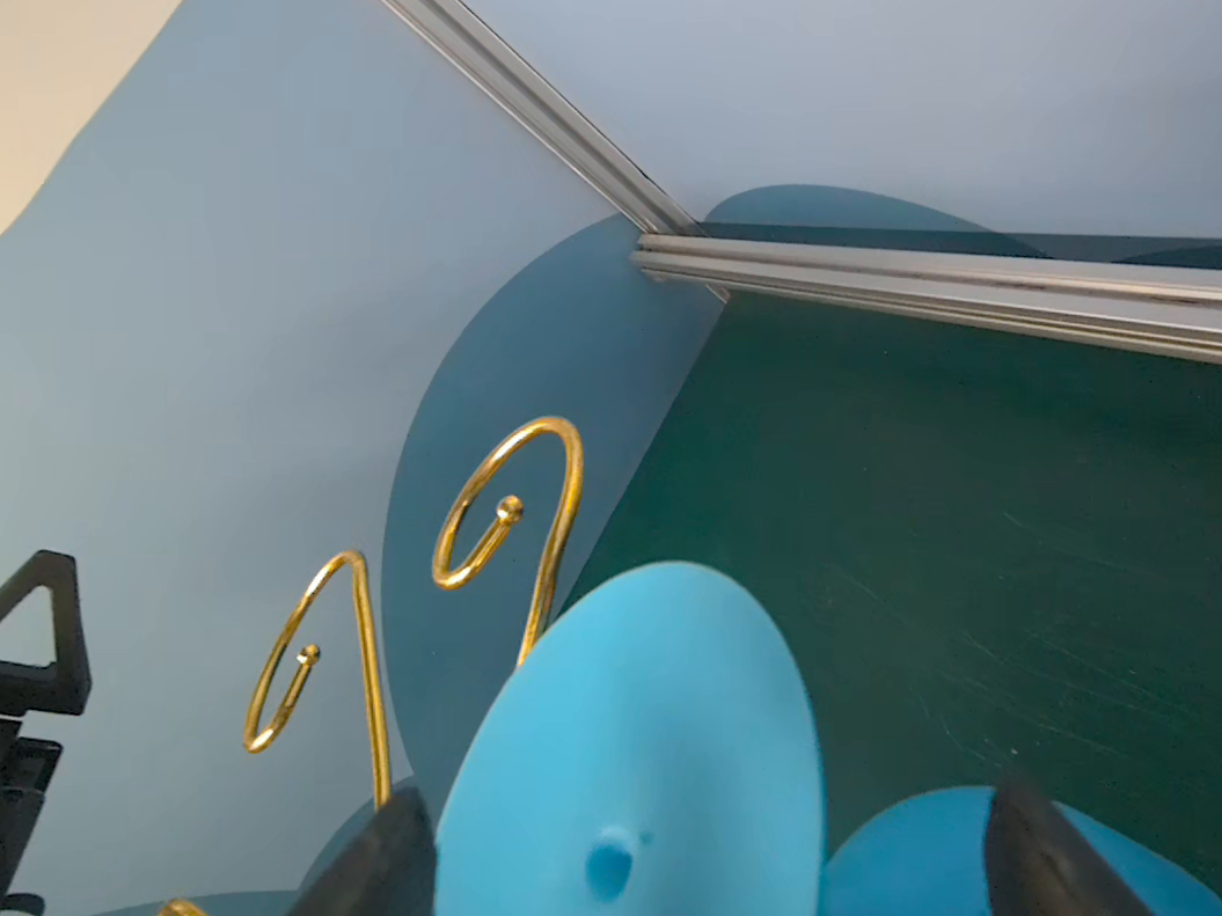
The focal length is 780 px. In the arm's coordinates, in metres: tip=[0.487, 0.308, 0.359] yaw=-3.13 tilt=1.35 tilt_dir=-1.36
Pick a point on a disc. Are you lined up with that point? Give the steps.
Disc: at (635, 807)
Spot straight below the gripper: (688, 826)
Error right in the picture ≈ -0.009 m
Error up in the picture ≈ 0.004 m
Picture right, in the arm's axes = (cos(yaw), sin(yaw)) = (cos(-3.13), sin(-3.13)) = (-1.000, -0.012)
Picture up, in the arm's axes = (-sin(yaw), cos(yaw)) = (0.012, -1.000)
Move = error right × picture right + error up × picture up = -0.009 × (-1.000, -0.012) + 0.004 × (0.012, -1.000) = (0.009, -0.004) m
New position = tip + move = (0.487, 0.308) + (0.009, -0.004) = (0.496, 0.304) m
Distance to move = √(0.009² + (-0.004)²) = 0.010 m
Lined up (within 0.02 m)? 0.010 < 0.02, so yes
